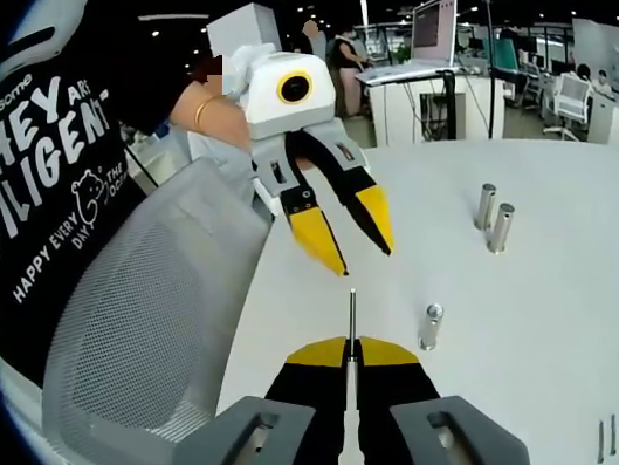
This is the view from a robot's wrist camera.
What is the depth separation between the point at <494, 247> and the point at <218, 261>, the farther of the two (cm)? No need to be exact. 10
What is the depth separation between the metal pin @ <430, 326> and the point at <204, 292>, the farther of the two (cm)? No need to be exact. 14
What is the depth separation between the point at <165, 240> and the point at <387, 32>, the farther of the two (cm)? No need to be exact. 339
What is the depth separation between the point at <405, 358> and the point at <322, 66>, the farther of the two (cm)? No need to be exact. 7
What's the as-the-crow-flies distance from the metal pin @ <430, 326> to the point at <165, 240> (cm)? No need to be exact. 31
